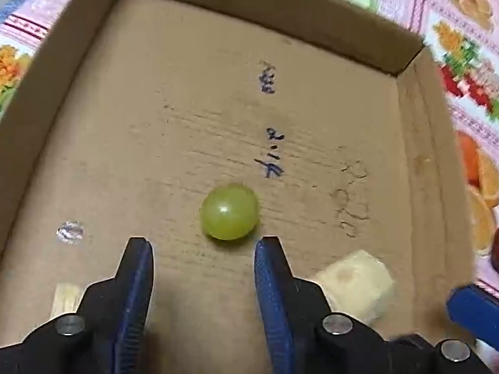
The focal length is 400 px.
- For a person facing the camera, which one is on their right, the green grape at pixel (229, 212) or the pale banana chunk?
- The green grape
- If the photo were rotated 180 degrees, would the green grape at pixel (229, 212) be to the left or right of the pale banana chunk?
- Right
- If a pan meant to centre the shallow cardboard box at pixel (433, 136) went the wrong way, which edge of the view would the shallow cardboard box at pixel (433, 136) drift toward, left or right?
- Right
- Should a rope on the shallow cardboard box at pixel (433, 136) be pulled leftwards to centre it in the frame?
- Yes
